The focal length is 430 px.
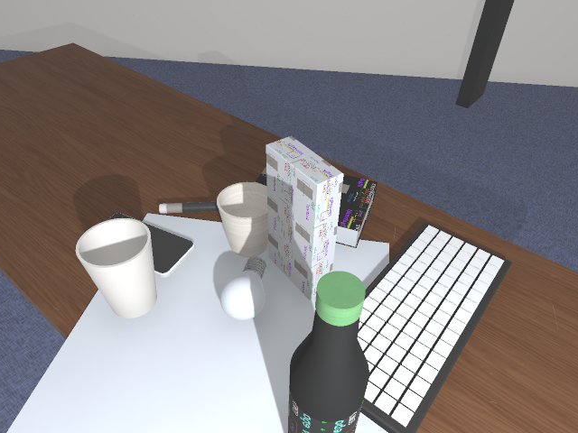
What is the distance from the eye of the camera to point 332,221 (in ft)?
1.57

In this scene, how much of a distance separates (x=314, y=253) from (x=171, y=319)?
0.19m

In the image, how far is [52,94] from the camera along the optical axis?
0.97 metres

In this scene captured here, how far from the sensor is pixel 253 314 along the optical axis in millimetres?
500

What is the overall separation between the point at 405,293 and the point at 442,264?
78 millimetres

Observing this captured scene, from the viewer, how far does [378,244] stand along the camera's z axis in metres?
0.62

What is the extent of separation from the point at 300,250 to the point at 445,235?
0.769 ft

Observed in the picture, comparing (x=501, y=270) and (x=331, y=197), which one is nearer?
(x=331, y=197)

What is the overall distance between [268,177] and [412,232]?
262 mm

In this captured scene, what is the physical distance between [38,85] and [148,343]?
2.585 feet

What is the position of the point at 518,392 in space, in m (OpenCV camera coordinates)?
(0.247, 0.189, 0.459)

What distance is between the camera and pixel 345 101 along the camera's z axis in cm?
246.4

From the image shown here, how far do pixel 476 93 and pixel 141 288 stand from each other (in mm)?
2416

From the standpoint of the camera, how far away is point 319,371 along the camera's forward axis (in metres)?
0.29

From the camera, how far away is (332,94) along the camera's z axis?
99.65 inches

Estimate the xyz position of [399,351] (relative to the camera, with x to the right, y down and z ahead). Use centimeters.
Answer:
(12.2, 14.9, 47.4)

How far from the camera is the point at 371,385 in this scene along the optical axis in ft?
1.46

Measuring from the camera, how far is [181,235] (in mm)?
632

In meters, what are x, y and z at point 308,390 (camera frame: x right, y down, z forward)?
(0.014, 0.123, 0.305)
